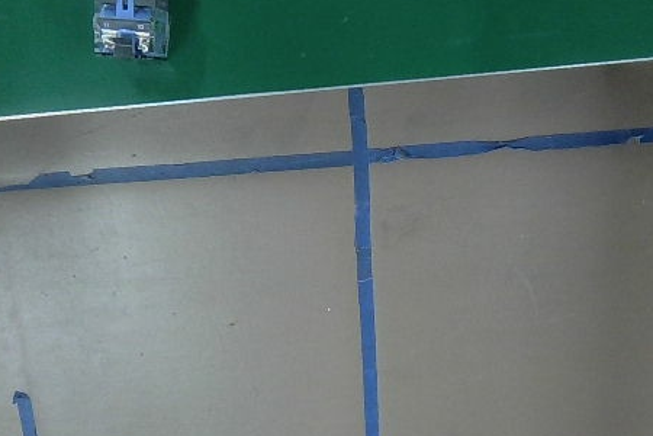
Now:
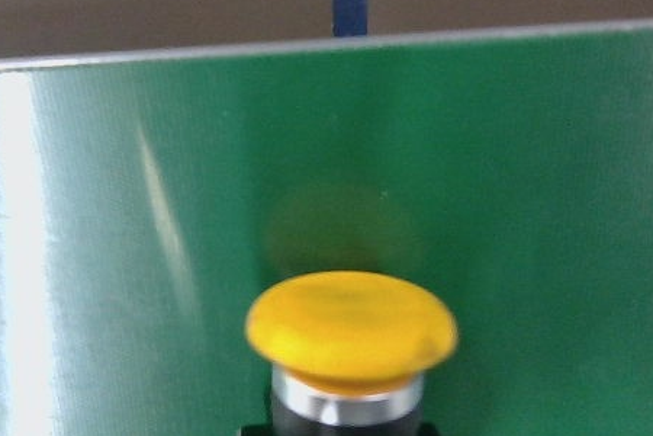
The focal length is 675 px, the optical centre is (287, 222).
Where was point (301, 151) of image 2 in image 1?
out of view
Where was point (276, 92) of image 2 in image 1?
out of view
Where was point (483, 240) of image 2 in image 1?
out of view
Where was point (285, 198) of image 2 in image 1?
out of view
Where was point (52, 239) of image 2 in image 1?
out of view
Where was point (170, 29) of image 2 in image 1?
out of view
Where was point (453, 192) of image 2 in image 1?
out of view
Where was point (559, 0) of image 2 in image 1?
out of view
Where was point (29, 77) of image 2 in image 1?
out of view
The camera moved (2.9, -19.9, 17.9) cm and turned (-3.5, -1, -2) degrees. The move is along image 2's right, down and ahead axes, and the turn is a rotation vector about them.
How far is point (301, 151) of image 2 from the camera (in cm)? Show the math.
Match in image 1: out of view, so can't triangulate
Depth by eye: about 13.9 cm
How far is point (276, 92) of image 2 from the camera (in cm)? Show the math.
Match in image 1: out of view, so can't triangulate
Depth by eye: about 13.5 cm
